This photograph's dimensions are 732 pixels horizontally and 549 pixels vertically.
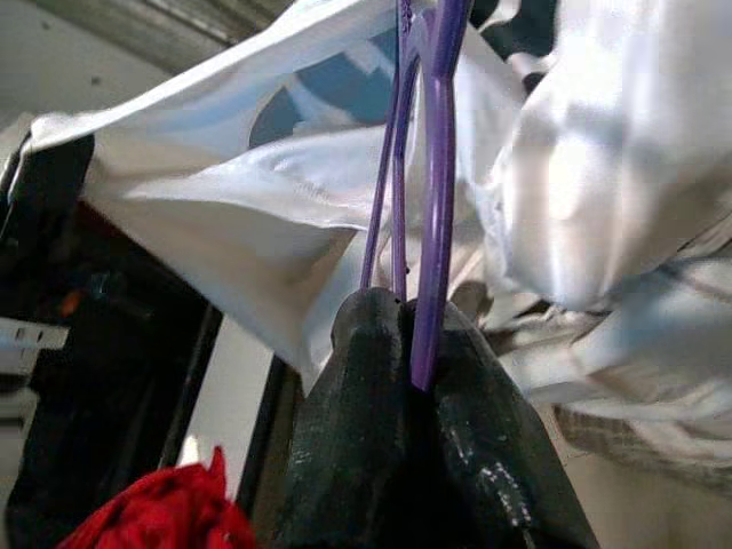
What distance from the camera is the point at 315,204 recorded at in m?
0.267

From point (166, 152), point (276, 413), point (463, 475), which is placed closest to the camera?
point (463, 475)

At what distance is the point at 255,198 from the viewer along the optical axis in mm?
262

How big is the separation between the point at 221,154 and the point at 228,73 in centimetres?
6.5

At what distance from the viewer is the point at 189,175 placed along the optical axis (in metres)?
0.264

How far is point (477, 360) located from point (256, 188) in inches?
8.62

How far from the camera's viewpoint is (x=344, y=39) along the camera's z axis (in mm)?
192

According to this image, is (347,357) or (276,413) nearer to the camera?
(347,357)

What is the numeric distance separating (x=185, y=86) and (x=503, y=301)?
185 mm

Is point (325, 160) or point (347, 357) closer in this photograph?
point (347, 357)

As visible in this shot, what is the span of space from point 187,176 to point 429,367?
0.237m

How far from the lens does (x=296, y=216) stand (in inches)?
10.46

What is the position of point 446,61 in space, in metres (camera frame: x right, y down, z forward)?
(0.011, -0.029, 0.062)

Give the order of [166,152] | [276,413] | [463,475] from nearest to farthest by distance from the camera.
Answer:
[463,475]
[166,152]
[276,413]

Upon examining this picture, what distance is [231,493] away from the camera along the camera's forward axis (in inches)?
26.64

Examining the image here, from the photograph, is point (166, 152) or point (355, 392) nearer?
point (355, 392)

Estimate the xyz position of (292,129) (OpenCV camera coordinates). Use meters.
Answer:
(-0.044, -0.085, 0.274)

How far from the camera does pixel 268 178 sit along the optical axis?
0.264 metres

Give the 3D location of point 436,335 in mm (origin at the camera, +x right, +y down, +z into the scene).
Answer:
(10, 9, 66)

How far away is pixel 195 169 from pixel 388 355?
9.26 inches

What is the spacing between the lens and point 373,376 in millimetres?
64

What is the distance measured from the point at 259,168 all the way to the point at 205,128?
0.115ft

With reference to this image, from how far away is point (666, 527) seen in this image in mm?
850
